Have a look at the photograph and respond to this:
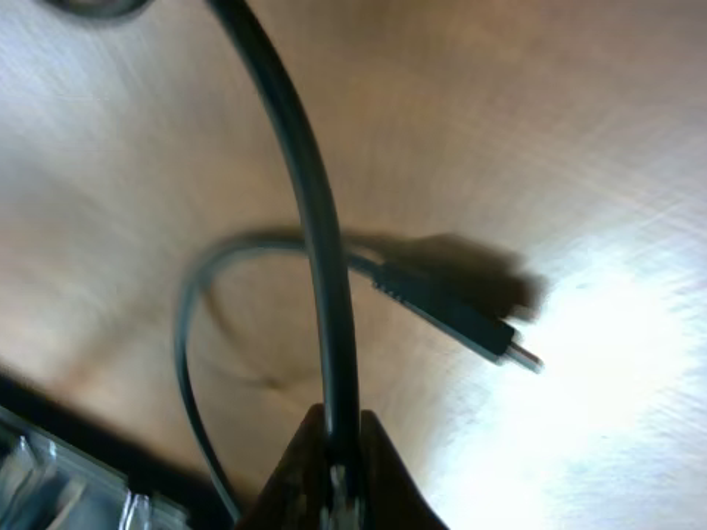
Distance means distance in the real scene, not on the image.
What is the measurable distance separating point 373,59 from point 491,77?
2.8 cm

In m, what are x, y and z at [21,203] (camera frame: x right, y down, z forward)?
(-0.144, -0.027, 0.204)

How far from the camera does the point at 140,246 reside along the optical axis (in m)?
0.192

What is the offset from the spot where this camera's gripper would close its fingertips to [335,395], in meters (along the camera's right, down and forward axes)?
(-0.002, -0.012, -0.012)

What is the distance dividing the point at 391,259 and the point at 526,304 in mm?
42

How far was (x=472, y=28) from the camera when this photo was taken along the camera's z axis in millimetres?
103

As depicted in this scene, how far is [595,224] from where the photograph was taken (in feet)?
0.393

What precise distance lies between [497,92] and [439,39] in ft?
0.058

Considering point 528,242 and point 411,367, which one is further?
point 411,367

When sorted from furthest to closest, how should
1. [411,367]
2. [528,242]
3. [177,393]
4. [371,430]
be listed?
[177,393] > [411,367] > [528,242] > [371,430]

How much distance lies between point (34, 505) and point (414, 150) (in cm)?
39.1

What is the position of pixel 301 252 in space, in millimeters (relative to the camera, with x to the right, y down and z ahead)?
(-18, -4, 162)

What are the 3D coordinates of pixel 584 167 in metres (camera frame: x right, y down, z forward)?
(0.054, -0.023, 0.112)

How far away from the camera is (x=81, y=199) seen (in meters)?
0.187

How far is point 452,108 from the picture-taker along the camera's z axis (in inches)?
4.53

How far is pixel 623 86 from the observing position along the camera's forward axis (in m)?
0.100

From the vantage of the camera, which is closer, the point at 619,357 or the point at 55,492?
the point at 619,357

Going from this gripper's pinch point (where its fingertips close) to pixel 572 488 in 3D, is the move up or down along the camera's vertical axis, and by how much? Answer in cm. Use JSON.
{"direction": "down", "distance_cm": 5.2}

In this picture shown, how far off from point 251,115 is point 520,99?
0.240ft

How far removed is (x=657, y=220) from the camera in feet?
0.373

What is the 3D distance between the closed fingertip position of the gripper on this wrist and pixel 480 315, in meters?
0.065

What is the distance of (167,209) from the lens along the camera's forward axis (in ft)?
0.566

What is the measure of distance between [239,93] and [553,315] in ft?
0.363

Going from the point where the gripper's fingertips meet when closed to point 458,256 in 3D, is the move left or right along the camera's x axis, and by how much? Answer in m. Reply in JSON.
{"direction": "right", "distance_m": 0.032}

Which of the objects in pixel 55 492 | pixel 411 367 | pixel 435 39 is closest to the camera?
pixel 435 39

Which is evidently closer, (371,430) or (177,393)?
(371,430)

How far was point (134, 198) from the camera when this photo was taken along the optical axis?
17.5cm
